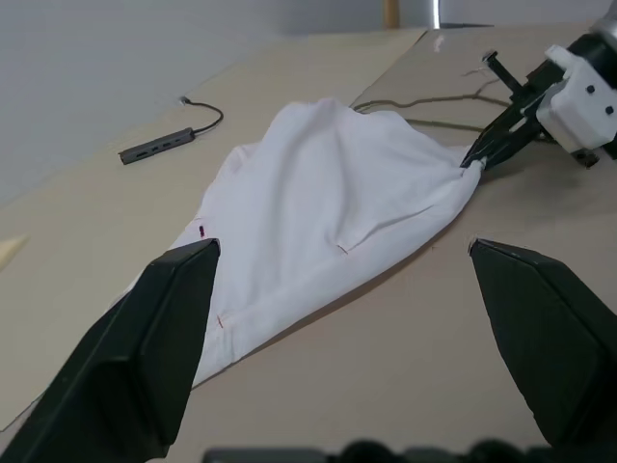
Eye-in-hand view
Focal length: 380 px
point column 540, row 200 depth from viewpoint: 31.6 cm.
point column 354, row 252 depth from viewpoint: 30.7 cm.
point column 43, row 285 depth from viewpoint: 41.8 cm.
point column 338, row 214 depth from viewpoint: 33.5 cm.
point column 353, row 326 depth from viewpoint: 26.9 cm.
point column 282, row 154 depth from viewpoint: 36.5 cm.
